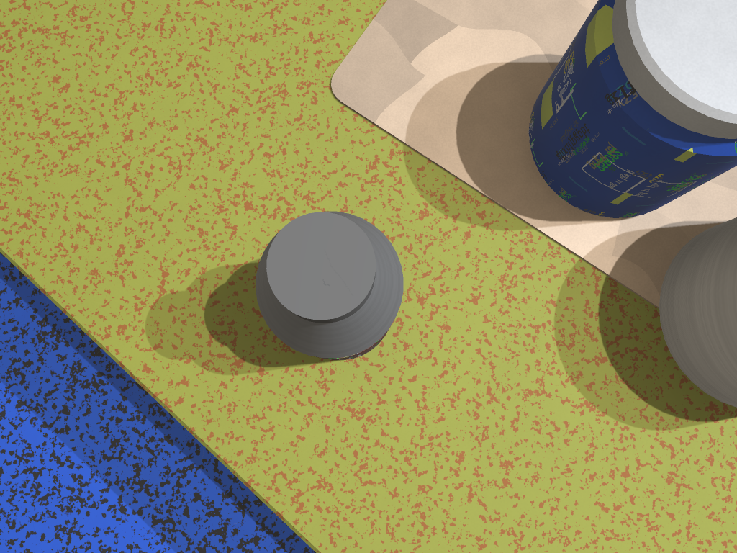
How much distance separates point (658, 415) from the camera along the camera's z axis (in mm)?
283

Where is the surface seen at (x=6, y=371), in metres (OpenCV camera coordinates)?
(-0.519, 0.136, 0.883)

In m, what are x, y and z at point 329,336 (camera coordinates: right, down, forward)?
(-0.012, 0.019, 0.190)

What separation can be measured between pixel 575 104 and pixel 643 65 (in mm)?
44

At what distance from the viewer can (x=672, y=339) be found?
0.914 ft

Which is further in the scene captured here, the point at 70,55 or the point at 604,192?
the point at 70,55

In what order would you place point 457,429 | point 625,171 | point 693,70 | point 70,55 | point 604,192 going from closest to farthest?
1. point 693,70
2. point 625,171
3. point 604,192
4. point 457,429
5. point 70,55

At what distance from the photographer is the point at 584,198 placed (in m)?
0.275

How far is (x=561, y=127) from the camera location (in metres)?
0.251

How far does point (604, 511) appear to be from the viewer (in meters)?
0.277

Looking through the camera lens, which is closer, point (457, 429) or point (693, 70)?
point (693, 70)

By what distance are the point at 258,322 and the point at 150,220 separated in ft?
0.237

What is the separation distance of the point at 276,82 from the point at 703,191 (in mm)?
214

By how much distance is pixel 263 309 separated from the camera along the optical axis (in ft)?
0.658

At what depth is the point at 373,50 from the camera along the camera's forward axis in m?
0.306

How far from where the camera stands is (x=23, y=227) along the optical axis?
11.62 inches

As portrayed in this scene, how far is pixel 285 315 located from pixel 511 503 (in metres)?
0.155

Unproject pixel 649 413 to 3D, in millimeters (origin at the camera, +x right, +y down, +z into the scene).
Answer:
(129, 63, 283)

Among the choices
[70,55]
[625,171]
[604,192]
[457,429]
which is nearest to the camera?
[625,171]

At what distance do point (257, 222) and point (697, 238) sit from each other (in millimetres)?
206

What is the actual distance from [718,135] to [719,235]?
7.9cm

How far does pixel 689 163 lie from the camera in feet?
0.696

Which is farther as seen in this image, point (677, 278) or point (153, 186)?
point (153, 186)
